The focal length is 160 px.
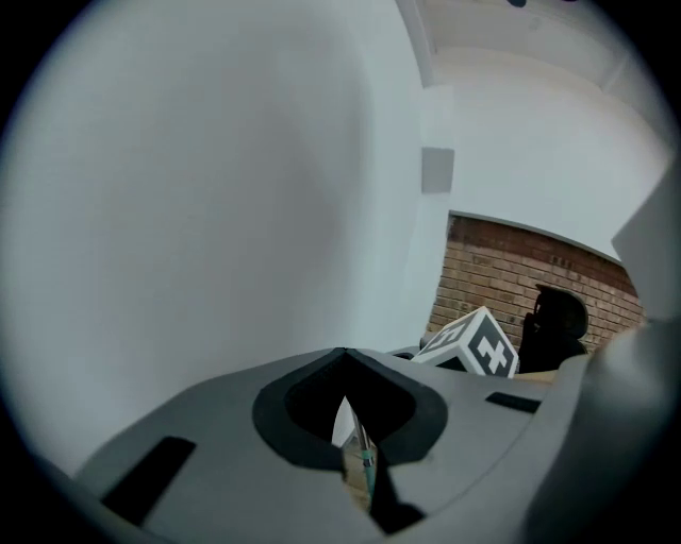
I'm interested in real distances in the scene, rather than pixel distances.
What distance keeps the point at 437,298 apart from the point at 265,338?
3.304 feet

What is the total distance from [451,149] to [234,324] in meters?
0.886

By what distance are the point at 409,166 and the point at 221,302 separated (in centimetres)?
57.0

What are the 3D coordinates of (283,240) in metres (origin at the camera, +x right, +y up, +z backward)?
(-0.045, 0.023, -0.120)

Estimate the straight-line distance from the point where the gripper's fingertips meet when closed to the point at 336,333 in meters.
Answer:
0.138

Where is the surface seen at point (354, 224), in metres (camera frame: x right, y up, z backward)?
(0.018, 0.062, -0.212)

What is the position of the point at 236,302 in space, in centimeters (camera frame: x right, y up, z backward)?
(-7.1, -2.2, -9.6)

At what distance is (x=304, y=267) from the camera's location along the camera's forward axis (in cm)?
14.8

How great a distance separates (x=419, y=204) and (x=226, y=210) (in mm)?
865

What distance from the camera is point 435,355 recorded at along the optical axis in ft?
0.332

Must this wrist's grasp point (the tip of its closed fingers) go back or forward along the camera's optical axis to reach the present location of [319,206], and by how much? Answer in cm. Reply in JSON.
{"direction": "forward", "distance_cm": 3.6}

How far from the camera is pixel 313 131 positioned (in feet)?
0.369

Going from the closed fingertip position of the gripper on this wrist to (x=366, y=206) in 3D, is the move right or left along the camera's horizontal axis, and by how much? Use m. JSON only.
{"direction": "right", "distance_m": 0.030}

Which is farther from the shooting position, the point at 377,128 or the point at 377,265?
the point at 377,265

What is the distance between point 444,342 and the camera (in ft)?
0.380

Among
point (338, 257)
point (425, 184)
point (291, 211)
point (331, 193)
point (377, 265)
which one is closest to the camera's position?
point (291, 211)

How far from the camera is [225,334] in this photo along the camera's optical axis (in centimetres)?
9.1

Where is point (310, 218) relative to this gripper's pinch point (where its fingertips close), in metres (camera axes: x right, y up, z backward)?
(-0.036, 0.101, -0.030)

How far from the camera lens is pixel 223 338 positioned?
9.1 cm

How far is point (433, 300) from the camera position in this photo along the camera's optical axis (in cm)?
89.7

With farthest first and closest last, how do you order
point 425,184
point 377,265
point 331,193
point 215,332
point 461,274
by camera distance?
point 461,274 → point 425,184 → point 377,265 → point 331,193 → point 215,332

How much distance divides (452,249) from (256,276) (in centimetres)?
103.4

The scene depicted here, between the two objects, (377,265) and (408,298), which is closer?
(377,265)

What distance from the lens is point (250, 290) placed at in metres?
0.105

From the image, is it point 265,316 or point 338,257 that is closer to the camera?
point 265,316

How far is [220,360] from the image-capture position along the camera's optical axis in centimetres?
9.0

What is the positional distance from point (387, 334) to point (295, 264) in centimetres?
76.7
